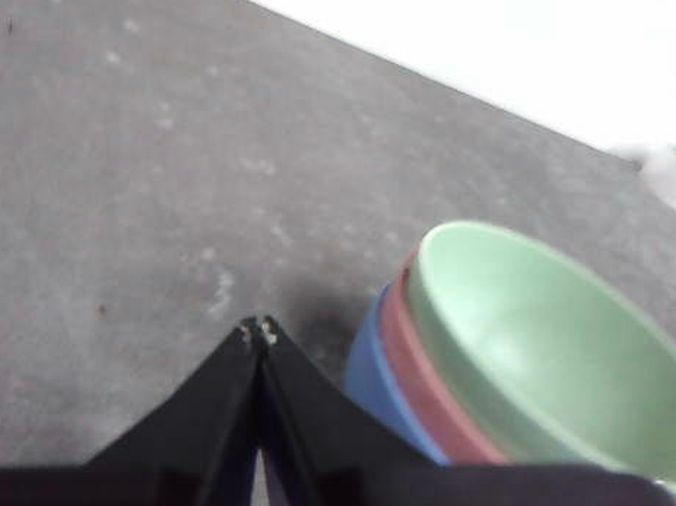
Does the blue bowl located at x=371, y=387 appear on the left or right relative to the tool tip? right
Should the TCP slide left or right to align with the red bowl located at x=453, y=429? right
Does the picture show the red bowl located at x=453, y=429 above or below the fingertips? below
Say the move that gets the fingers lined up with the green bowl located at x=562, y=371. right by 163mm, down by 137mm
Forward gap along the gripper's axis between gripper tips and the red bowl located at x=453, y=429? roughly 89mm
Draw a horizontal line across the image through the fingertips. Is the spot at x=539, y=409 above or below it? below
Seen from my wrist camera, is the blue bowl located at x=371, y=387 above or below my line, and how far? down by 103mm
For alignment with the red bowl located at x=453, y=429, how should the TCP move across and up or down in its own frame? right by 73mm, down by 94mm
